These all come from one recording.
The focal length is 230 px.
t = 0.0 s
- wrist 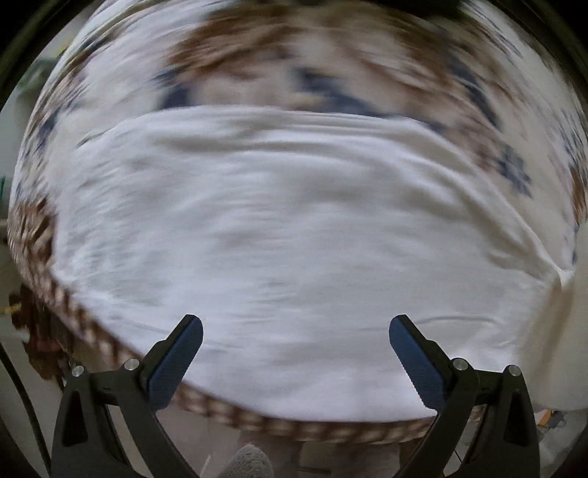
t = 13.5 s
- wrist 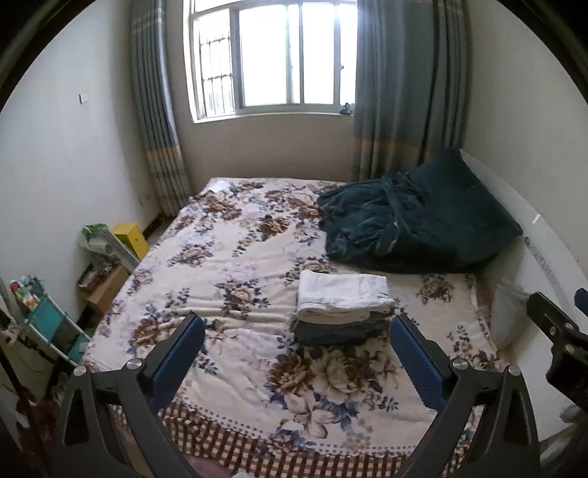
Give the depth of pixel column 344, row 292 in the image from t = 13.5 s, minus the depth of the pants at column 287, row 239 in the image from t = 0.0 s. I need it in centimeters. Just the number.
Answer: 49.3
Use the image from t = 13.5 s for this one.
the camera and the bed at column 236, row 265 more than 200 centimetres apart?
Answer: no
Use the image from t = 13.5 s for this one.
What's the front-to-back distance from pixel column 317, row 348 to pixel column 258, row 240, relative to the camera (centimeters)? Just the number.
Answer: 39.0
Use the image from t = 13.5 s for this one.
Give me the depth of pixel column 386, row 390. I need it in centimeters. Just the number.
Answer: 55.3
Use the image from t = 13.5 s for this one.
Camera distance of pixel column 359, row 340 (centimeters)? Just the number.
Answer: 69.1
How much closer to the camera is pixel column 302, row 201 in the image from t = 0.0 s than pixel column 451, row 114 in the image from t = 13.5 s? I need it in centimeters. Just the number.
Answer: 85.8
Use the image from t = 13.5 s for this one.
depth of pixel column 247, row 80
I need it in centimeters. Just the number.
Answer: 167.3
